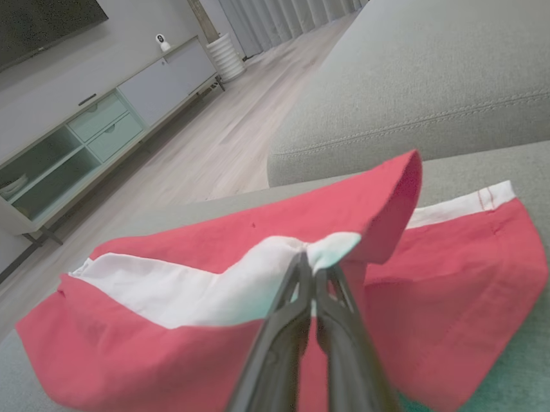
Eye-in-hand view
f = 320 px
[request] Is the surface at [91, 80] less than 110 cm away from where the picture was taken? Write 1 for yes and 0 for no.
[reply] 0
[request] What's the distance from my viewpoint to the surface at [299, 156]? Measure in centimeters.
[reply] 49.4 cm
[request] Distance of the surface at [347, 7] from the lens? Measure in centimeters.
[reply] 322.8 cm
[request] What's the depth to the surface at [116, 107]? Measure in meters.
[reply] 2.291 m
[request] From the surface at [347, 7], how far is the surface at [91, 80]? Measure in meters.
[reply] 2.406 m
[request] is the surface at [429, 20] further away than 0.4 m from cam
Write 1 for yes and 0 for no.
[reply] 1
